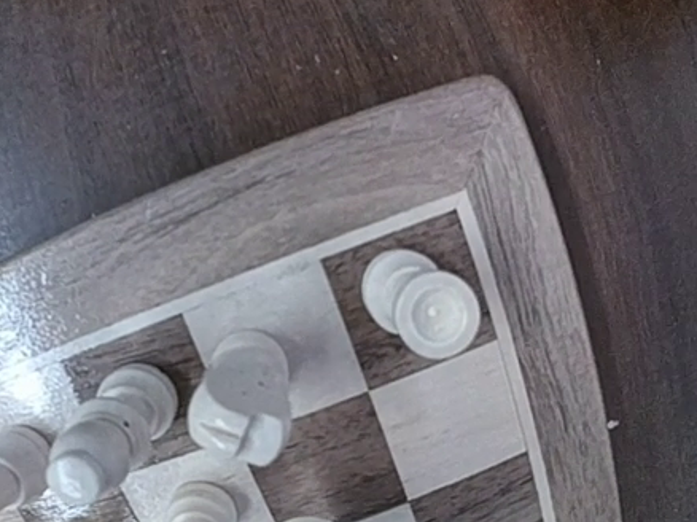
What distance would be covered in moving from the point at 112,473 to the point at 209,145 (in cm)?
8.4

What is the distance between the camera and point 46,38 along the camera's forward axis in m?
0.121

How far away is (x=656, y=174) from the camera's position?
5.68 inches

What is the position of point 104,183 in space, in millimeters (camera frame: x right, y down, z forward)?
(-61, -20, 126)

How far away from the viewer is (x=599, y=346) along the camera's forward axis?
0.146 meters

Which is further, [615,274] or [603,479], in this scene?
[615,274]

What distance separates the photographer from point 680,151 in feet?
0.475

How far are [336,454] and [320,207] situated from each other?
0.053 meters

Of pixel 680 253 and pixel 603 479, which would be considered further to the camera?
pixel 680 253

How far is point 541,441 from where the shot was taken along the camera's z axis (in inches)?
4.68

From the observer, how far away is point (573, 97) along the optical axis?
5.48 inches

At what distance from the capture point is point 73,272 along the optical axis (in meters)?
0.104

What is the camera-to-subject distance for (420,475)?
116 mm

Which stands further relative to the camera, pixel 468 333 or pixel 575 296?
pixel 575 296

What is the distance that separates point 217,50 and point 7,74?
0.059 m

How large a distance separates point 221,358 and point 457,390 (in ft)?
0.177

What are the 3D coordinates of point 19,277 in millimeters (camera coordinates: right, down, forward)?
(-71, 3, 102)

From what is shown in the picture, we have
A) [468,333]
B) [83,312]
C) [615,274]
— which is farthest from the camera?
[615,274]

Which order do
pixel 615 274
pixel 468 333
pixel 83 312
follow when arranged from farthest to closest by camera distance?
1. pixel 615 274
2. pixel 83 312
3. pixel 468 333

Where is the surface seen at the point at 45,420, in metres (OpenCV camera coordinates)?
(-0.068, 0.036, 0.105)

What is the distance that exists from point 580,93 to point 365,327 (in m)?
0.092

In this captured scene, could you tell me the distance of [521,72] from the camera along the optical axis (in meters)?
0.137

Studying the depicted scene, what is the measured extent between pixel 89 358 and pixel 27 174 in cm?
5.6
